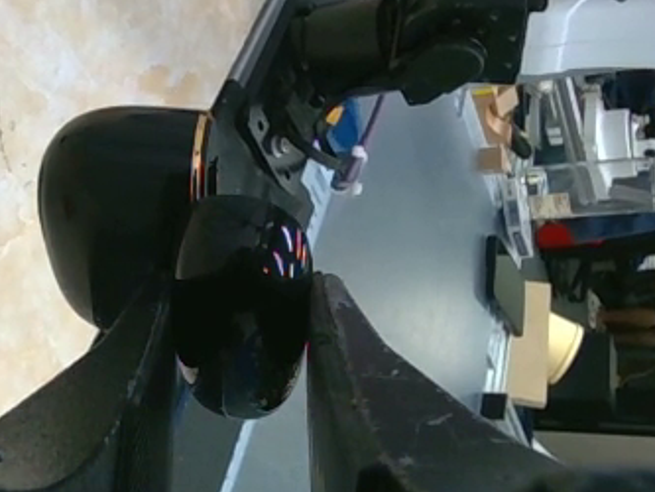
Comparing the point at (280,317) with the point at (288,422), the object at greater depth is the point at (288,422).
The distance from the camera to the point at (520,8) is 44.7 cm.
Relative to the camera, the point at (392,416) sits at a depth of 9.1 cm.
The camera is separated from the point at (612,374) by 429.7 cm.
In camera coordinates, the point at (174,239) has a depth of 13.8 cm.
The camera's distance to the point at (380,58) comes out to 50.3 cm.
